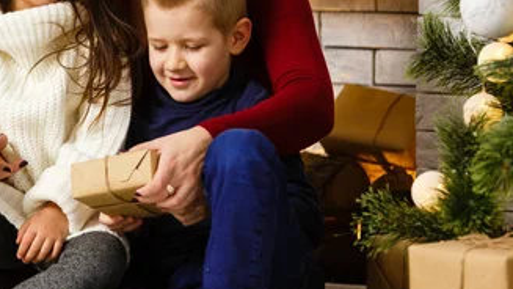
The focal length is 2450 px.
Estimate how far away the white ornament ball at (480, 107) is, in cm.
365.2
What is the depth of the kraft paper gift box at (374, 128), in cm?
511.2
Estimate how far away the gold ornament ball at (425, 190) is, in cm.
368.5
